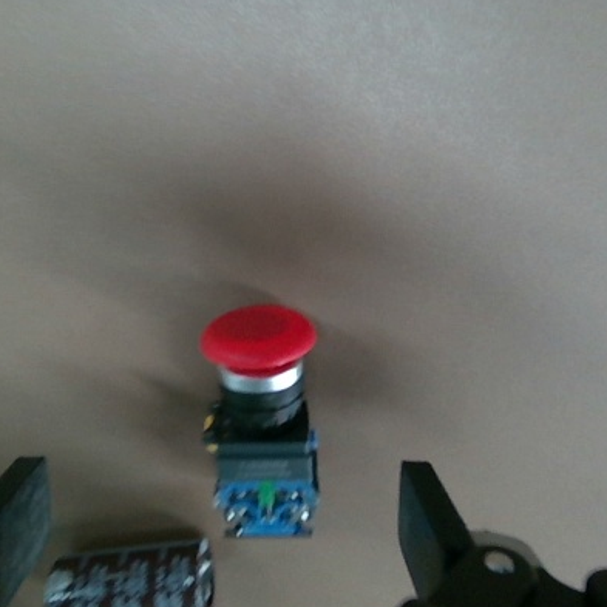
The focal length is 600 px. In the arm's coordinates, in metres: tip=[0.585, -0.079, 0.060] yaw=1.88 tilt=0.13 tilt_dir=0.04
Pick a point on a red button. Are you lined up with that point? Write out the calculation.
Red button: at (258, 348)
Where the gripper would land: (240, 410)
Offset right in the image ≈ 0.006 m
Offset up in the image ≈ 0.022 m
Image right, in the arm's axes = (cos(yaw), sin(yaw)) = (cos(1.88), sin(1.88)) = (-0.304, 0.953)
Image up, in the arm's axes = (-sin(yaw), cos(yaw)) = (-0.953, -0.304)
Move = offset right · image right + offset up · image up = 0.006 · (-0.304, 0.953) + 0.022 · (-0.953, -0.304) = (-0.023, -0.001) m
Goal = tip + move = (0.585, -0.079) + (-0.023, -0.001) = (0.562, -0.080) m
Length of the move = √((-0.023)² + (-0.001)²) = 0.023 m
Lined up (within 0.02 m)? 0.023 ≥ 0.02, so no
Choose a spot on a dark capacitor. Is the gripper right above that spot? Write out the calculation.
Dark capacitor: at (128, 590)
Where the gripper would land: (240, 410)
Offset right in the image ≈ -0.045 m
Offset up in the image ≈ -0.080 m
Image right, in the arm's axes = (cos(yaw), sin(yaw)) = (cos(1.88), sin(1.88)) = (-0.304, 0.953)
Image up, in the arm's axes = (-sin(yaw), cos(yaw)) = (-0.953, -0.304)
Move = offset right · image right + offset up · image up = -0.045 · (-0.304, 0.953) + (-0.080) · (-0.953, -0.304) = (0.090, -0.019) m
Goal = tip + move = (0.585, -0.079) + (0.090, -0.019) = (0.675, -0.098) m
Length of the move = √(0.090² + (-0.019)²) = 0.092 m
Lined up (within 0.02 m)? 0.092 ≥ 0.02, so no
